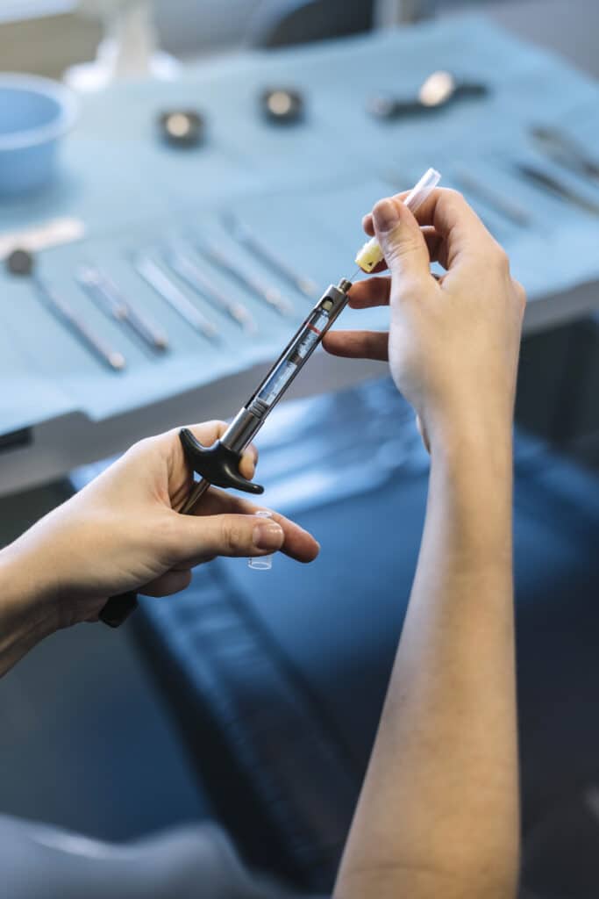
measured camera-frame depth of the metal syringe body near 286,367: 67.4 centimeters
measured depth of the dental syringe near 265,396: 66.6 centimeters
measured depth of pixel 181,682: 89.7 centimeters
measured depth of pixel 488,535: 62.4 centimeters
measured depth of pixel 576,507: 100.2 centimeters
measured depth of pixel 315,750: 84.4 centimeters
